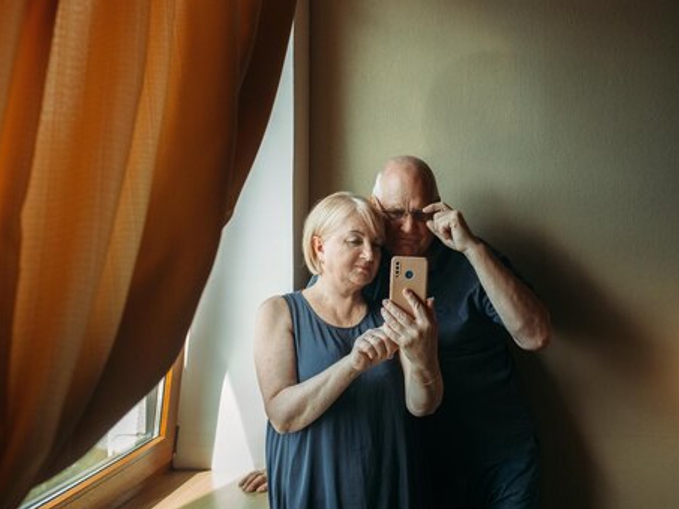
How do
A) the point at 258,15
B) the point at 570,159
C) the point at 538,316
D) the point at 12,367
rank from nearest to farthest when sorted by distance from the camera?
the point at 12,367 < the point at 258,15 < the point at 538,316 < the point at 570,159

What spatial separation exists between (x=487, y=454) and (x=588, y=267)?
66cm

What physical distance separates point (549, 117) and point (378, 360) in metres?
1.06

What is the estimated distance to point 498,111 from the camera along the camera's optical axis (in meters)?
1.94

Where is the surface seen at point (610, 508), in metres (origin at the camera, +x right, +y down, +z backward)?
(0.84, 0.79, -1.89)

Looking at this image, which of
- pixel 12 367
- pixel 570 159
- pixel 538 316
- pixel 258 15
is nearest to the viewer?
pixel 12 367

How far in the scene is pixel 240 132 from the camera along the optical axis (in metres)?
1.05

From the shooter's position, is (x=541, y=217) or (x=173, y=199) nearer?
(x=173, y=199)

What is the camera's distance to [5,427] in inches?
24.4

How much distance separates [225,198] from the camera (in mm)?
903

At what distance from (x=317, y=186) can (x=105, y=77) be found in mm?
1357

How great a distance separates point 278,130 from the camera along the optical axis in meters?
1.90

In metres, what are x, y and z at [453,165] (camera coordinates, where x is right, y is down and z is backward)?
(0.36, -0.28, -1.96)

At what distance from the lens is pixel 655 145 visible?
1.87 metres

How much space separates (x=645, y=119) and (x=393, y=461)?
130 centimetres

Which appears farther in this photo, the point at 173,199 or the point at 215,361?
the point at 215,361

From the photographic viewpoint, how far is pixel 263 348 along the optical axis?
4.72 feet

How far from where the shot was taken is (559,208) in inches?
75.5

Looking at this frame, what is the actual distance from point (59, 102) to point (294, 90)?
1296mm

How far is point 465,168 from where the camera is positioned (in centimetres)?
196

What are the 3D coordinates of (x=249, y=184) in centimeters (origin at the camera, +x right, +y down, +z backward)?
(-27, -21, -191)

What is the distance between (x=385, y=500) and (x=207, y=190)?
863 mm
